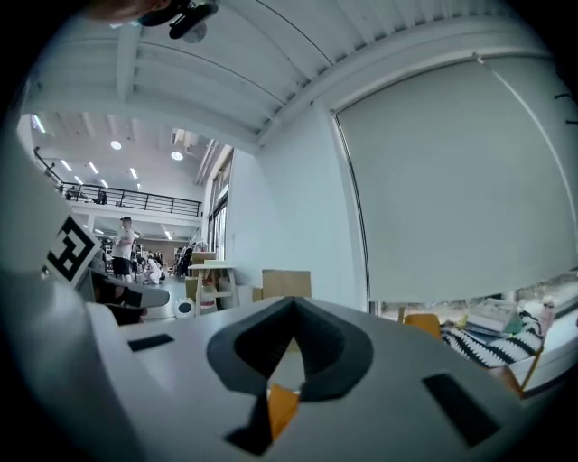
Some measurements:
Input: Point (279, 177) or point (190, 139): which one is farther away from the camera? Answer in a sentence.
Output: In terms of distance to the camera, between point (279, 177) and point (190, 139) the larger belongs to point (190, 139).
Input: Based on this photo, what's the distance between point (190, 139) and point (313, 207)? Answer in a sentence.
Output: Measured point to point, point (190, 139) and point (313, 207) are 6.23 m apart.
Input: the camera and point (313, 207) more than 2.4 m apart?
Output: nope
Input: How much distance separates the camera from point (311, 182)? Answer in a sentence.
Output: The estimated depth of point (311, 182) from the camera is 1.14 m.
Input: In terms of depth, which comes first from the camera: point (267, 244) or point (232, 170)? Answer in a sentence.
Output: Of point (267, 244) and point (232, 170), the camera is closer to point (267, 244).
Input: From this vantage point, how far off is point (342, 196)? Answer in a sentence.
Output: Point (342, 196) lies at roughly 0.88 m from the camera.
